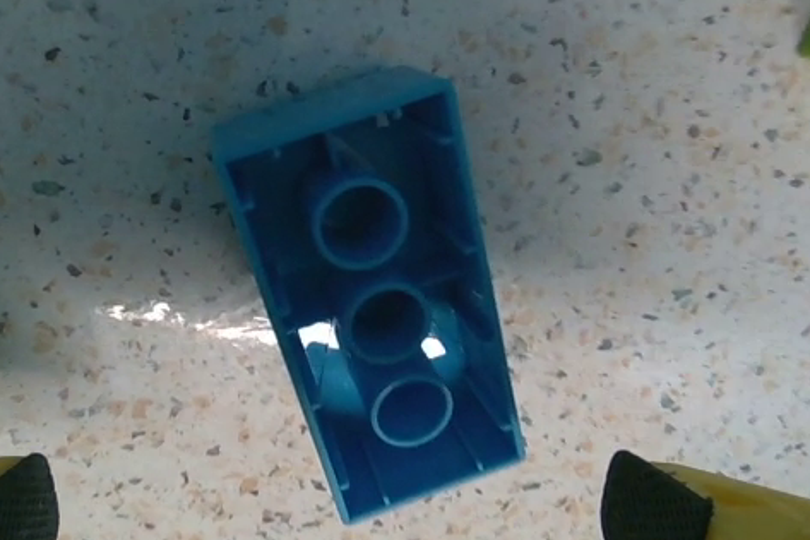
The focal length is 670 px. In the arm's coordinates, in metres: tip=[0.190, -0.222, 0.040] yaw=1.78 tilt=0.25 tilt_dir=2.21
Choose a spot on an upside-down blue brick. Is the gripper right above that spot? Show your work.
Upside-down blue brick: pixel (370, 294)
Spot straight below the gripper: (319, 457)
Gap right in the image: about 0.008 m
Gap up in the image: about 0.026 m
Image right, in the arm's axes = (cos(yaw), sin(yaw)) = (cos(1.78), sin(1.78)) = (-0.208, 0.978)
Image up, in the arm's axes = (-sin(yaw), cos(yaw)) = (-0.978, -0.208)
Move = gap right * image right + gap up * image up = 0.008 * (-0.208, 0.978) + 0.026 * (-0.978, -0.208) = (-0.027, 0.002) m
Target = tip + move = (0.190, -0.222) + (-0.027, 0.002) = (0.163, -0.220) m
Length of the move = sqrt((-0.027)^2 + 0.002^2) = 0.027 m
Lined up (within 0.02 m)? 0.027 >= 0.02, so no
